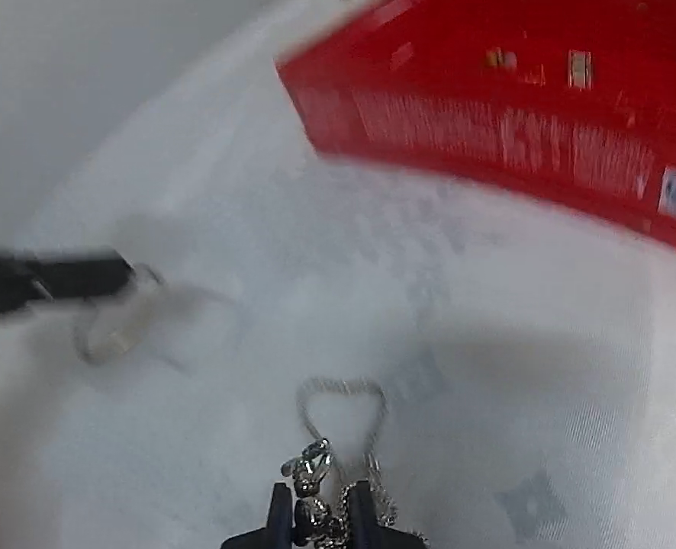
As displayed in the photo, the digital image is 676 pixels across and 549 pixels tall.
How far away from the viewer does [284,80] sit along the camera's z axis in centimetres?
26.5

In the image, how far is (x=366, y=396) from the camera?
17.1 centimetres

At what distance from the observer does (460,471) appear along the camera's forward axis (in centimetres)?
14.0

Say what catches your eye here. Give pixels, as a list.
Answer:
- bunched silver chain necklace [320,543]

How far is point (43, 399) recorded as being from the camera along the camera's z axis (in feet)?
0.801

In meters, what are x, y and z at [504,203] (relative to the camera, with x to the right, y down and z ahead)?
(0.080, -0.037, 0.217)

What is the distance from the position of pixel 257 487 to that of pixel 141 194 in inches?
11.67

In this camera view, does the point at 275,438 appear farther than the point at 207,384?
No

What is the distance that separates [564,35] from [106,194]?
43.7 cm

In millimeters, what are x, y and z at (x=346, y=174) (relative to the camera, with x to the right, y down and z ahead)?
(5, -60, 276)

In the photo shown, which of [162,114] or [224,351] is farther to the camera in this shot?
[162,114]

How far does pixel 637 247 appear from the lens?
0.176m

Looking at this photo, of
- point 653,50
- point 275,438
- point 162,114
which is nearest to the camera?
point 275,438

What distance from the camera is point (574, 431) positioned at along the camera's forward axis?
13.5 cm

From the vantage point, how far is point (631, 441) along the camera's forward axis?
0.412 feet

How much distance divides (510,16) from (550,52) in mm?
60

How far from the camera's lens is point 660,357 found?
141 mm

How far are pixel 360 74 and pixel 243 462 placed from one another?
0.192 m
